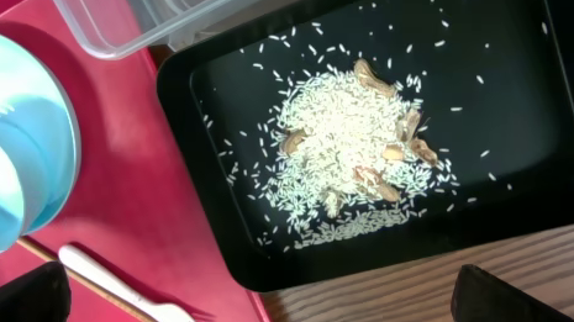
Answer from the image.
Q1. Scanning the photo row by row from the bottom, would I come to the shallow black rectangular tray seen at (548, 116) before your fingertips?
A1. No.

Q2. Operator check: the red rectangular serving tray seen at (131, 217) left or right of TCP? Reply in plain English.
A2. The side of the gripper that the red rectangular serving tray seen at (131, 217) is on is the left.

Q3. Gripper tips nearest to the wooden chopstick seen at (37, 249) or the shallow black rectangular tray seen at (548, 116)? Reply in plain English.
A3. The fingertips lie closer to one of the wooden chopstick seen at (37, 249) and the shallow black rectangular tray seen at (548, 116): the shallow black rectangular tray.

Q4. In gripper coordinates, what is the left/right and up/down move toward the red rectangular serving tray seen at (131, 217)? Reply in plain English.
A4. Aligning the claw with the red rectangular serving tray seen at (131, 217) in the tool frame takes 11.5 centimeters left and 14.0 centimeters down.

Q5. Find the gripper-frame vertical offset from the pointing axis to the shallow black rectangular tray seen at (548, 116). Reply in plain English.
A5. The gripper's vertical error to the shallow black rectangular tray seen at (548, 116), expressed in its own frame, is 2.7 centimeters down.

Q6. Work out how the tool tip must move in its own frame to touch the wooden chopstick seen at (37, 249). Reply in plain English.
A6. The TCP reaches the wooden chopstick seen at (37, 249) after a tool-frame translation of 21.2 centimeters left, 18.2 centimeters down and 22.3 centimeters forward.

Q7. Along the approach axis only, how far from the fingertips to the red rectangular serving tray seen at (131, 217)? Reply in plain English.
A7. The forward offset of the red rectangular serving tray seen at (131, 217) from the gripper's fingertips along the gripper's pointing direction is 21.7 centimeters.

